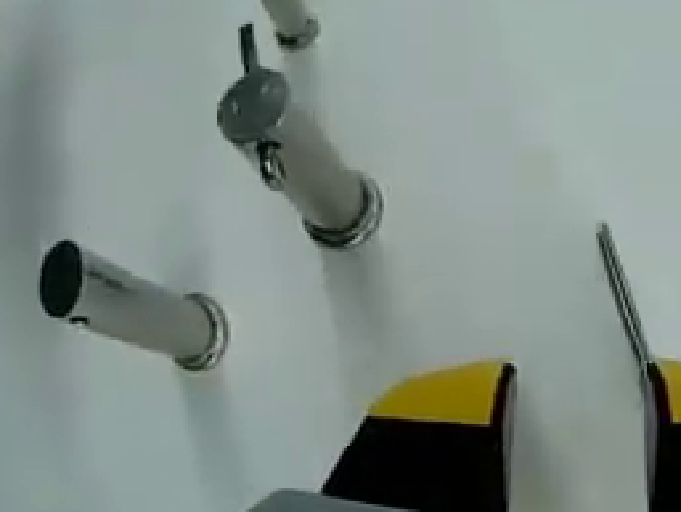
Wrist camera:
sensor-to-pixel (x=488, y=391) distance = 0.103 m
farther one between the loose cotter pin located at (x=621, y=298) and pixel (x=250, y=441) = Pixel (x=250, y=441)
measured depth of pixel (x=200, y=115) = 0.218 m
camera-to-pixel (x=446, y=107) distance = 0.180 m
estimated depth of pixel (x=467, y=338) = 0.157 m
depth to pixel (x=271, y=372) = 0.175 m
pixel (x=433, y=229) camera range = 0.170 m
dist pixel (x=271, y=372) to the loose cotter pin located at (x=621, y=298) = 0.107 m
